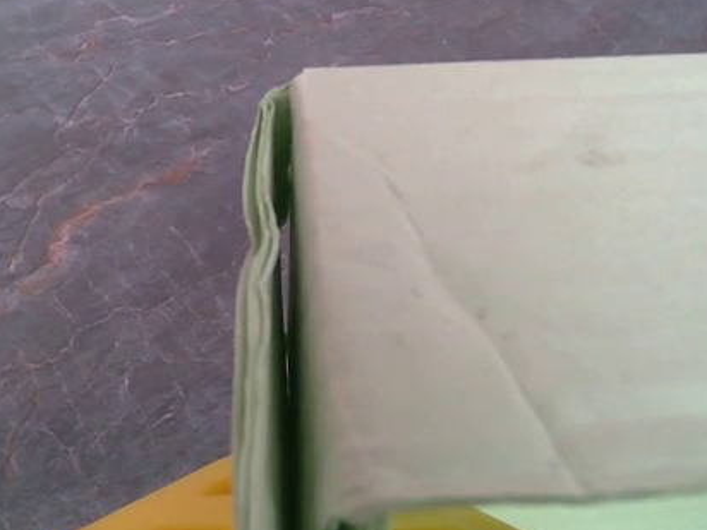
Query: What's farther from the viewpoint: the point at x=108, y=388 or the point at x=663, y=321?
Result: point at x=108, y=388
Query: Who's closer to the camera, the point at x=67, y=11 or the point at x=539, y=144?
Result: point at x=539, y=144
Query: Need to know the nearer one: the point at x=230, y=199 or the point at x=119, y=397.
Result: point at x=119, y=397
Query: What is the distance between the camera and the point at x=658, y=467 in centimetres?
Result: 6.0
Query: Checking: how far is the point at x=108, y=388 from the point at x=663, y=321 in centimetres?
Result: 20.8
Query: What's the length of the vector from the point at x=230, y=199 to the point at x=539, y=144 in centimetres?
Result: 23.1
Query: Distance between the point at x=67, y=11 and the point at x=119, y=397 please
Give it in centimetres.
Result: 21.0
